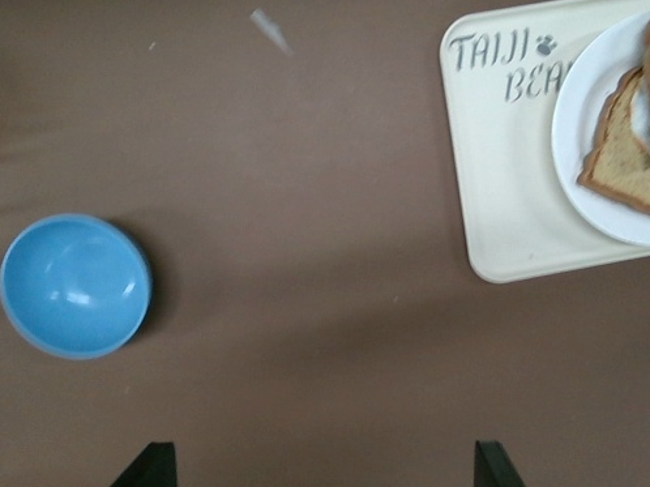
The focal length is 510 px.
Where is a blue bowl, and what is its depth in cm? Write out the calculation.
Position in the image: (75, 283)
Edge pixels: (75, 214), (75, 358)
Apparent span = 358 - 214 = 144 px
Physical span ≈ 13.7 cm
Depth = focal length * physical span / apparent span = 510 * 13.7 / 144 = 48.5 cm
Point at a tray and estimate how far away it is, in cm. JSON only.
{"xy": [507, 59], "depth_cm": 49.6}
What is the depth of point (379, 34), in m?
0.488
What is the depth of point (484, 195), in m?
0.515
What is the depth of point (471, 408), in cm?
54.8
